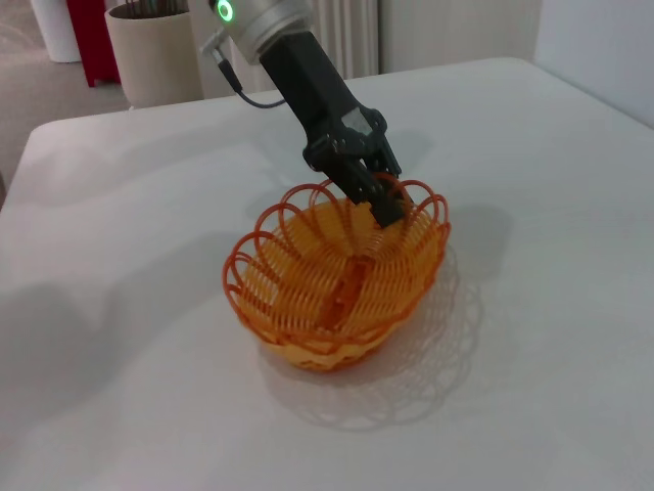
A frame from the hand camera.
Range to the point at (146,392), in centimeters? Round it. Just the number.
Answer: 34
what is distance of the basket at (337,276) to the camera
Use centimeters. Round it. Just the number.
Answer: 40
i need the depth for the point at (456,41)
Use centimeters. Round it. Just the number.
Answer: 151
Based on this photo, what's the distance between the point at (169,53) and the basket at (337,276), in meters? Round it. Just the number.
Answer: 1.90
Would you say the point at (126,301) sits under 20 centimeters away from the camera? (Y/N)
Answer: N
